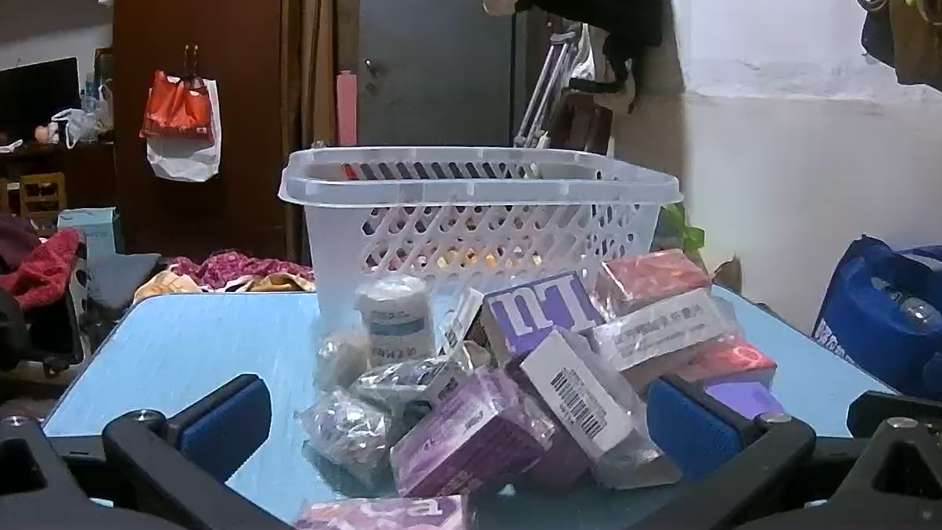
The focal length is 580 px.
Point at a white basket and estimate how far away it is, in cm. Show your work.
Location: (480, 209)
Edge pixels: (309, 242), (677, 181)
Apparent size = sqrt((677 - 309)^2 + (242 - 181)^2) = 373 px
Real size: about 25.6 cm
Depth = focal length * real size / apparent size = 580 * 25.6 / 373 = 39.8 cm
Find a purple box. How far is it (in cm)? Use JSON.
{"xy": [466, 434], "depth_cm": 23.2}
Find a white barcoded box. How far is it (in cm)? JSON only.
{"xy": [579, 404], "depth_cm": 24.6}
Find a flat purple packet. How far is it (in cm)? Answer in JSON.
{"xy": [384, 520], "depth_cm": 20.0}
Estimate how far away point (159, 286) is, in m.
1.205
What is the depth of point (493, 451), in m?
0.233
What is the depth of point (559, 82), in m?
1.928
